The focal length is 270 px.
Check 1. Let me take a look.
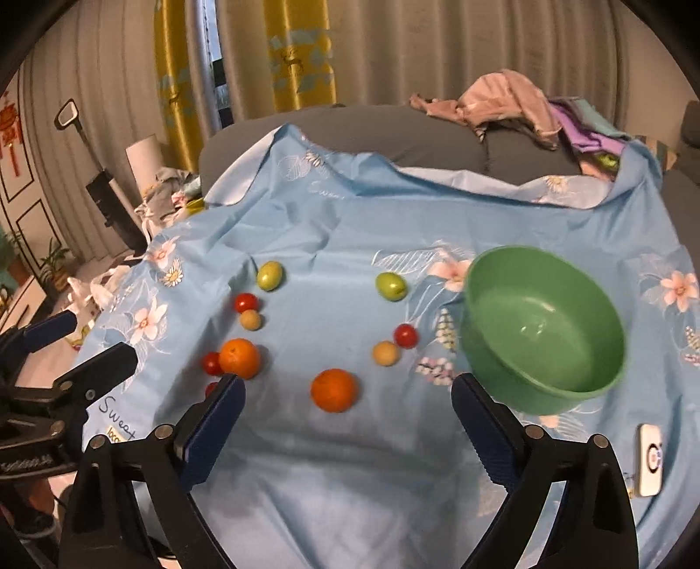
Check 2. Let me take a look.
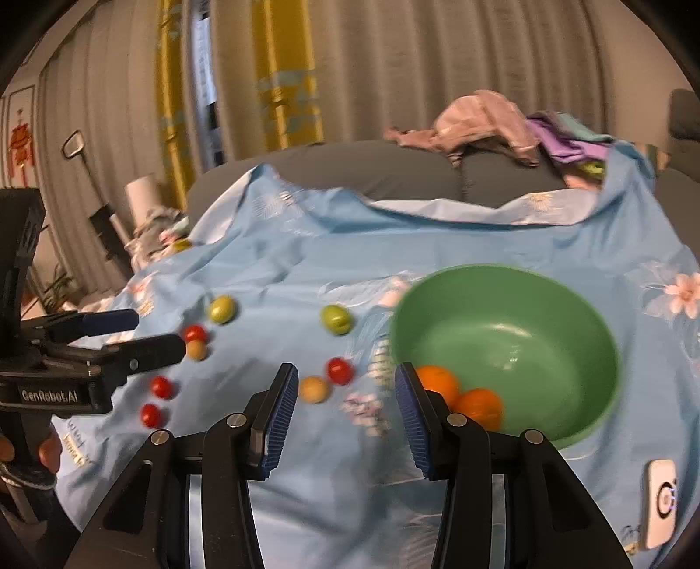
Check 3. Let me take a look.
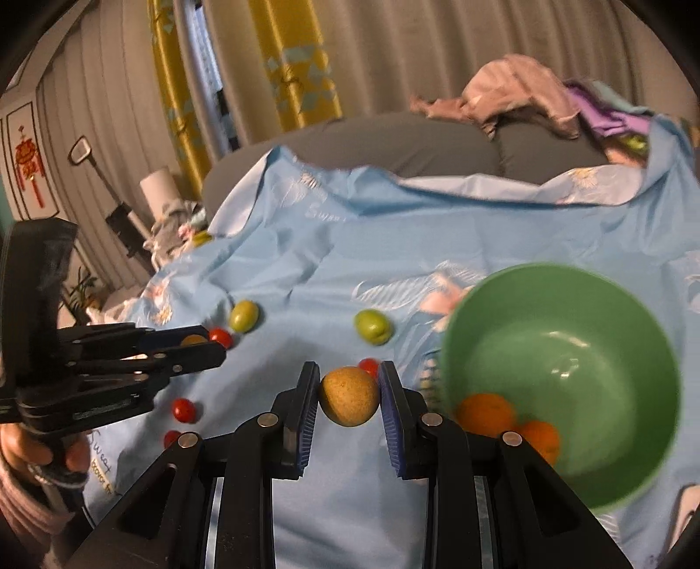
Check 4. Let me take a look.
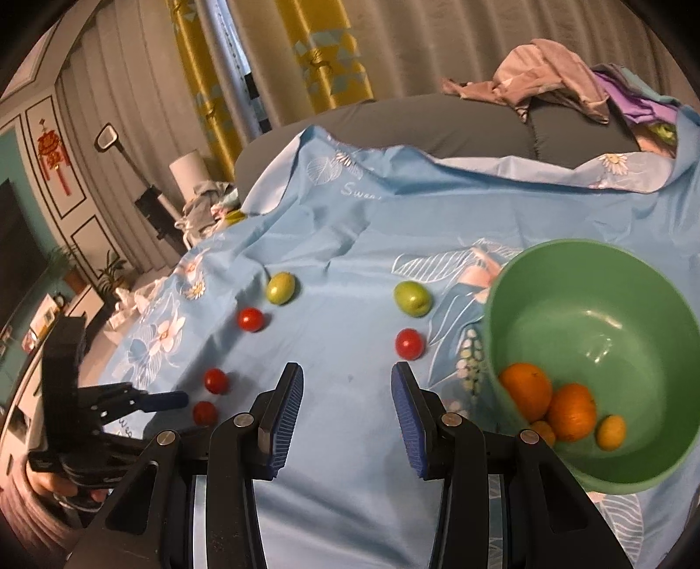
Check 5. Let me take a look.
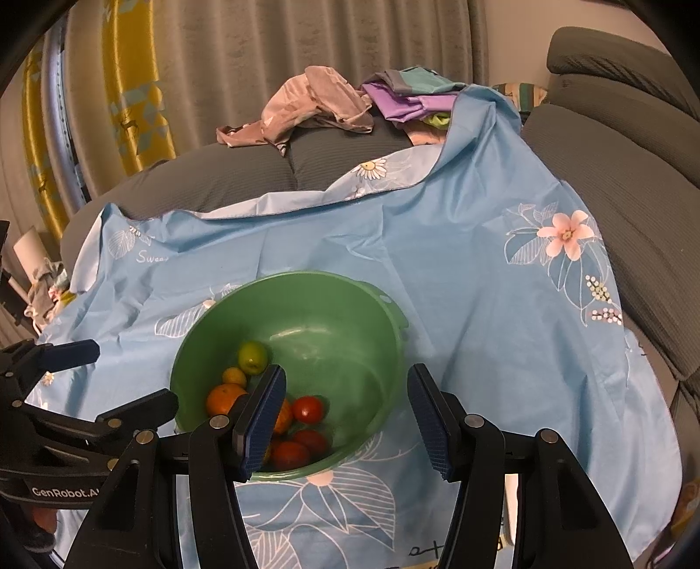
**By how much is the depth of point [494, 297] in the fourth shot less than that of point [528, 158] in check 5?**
25.6 centimeters.

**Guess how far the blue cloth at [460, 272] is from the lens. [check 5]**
39.4 centimeters.

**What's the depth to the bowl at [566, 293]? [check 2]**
21.0 centimeters.

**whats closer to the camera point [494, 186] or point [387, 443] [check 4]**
Point [387, 443].

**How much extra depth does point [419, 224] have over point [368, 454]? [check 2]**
39.5 centimeters.

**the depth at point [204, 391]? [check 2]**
26.1 centimeters.

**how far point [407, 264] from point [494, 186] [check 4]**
31.5 centimeters.

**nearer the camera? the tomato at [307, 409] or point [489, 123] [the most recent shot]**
The tomato at [307, 409].

